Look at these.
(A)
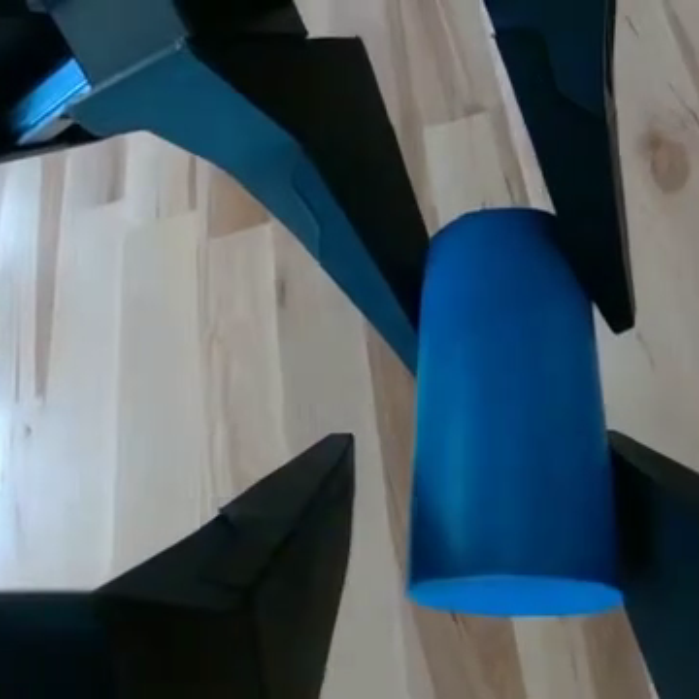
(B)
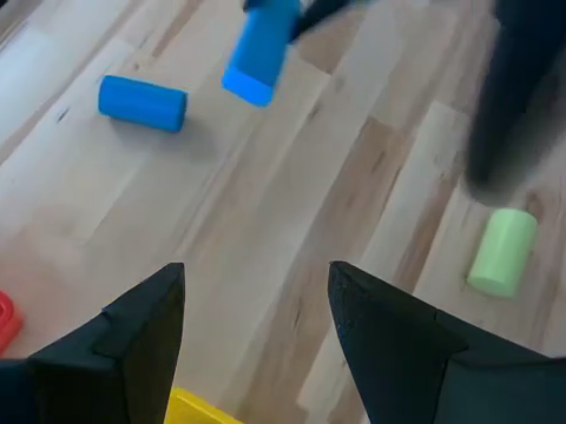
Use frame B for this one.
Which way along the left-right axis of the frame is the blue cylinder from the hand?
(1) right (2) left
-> (2)
